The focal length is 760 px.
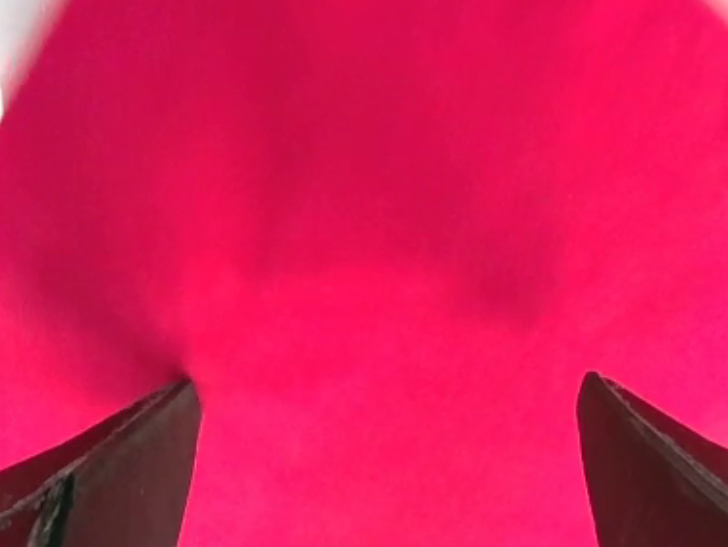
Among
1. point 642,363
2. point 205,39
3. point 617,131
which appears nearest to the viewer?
point 205,39

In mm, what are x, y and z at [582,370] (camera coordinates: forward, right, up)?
(166, 49, -22)

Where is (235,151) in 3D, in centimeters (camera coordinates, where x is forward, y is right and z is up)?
(12.5, -2.1, 2.0)

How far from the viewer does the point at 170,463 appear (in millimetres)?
129

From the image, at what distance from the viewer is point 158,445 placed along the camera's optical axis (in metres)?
0.12

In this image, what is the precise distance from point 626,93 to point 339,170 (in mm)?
52

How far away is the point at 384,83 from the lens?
0.12 m

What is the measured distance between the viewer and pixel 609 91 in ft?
0.43

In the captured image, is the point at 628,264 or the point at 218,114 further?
the point at 628,264

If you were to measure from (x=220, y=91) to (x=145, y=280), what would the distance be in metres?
0.04

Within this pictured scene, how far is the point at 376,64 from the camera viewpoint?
4.74 inches

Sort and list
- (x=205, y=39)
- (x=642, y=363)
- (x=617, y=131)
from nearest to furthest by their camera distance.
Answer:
1. (x=205, y=39)
2. (x=617, y=131)
3. (x=642, y=363)

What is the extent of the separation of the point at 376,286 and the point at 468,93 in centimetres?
4.0

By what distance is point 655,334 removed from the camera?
0.537ft

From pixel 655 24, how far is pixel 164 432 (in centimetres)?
10.7

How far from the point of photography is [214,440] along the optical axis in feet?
0.52

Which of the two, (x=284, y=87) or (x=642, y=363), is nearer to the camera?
(x=284, y=87)

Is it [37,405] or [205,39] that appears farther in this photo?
[37,405]

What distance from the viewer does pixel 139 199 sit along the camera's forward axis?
0.13m

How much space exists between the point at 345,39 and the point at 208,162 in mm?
30

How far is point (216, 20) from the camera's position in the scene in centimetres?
11.3

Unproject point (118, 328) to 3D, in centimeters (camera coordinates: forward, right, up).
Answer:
(13.9, -4.5, -1.0)

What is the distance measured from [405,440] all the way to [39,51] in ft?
0.35
